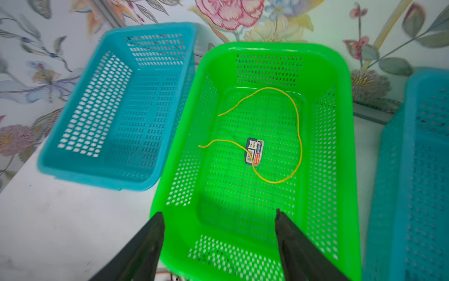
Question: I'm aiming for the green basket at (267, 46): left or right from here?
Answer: right

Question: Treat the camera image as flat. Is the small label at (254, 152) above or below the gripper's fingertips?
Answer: above

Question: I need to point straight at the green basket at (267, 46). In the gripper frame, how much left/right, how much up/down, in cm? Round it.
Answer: right by 9 centimeters, up by 9 centimeters

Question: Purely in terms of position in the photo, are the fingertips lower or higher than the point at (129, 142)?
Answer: lower

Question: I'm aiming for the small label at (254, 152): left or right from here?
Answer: right

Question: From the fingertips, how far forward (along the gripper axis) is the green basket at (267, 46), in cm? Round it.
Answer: 28 centimeters

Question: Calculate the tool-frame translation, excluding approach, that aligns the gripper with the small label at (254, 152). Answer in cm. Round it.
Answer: right by 7 centimeters, down by 9 centimeters

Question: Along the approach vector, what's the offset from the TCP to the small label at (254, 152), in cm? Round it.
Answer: 21 centimeters

